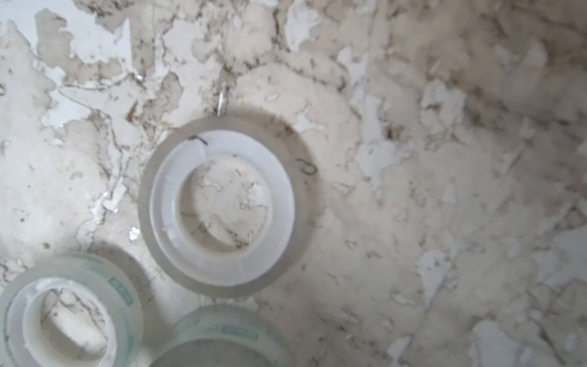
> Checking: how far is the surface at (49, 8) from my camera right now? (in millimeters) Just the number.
91
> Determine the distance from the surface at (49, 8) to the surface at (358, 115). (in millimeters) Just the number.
92
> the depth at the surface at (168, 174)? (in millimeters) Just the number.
91
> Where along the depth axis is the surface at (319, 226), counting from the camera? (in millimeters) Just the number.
103
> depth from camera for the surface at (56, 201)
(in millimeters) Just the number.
96
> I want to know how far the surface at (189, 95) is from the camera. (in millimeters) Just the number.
97
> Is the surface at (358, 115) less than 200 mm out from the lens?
Yes.
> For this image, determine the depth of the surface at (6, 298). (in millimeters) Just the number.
86
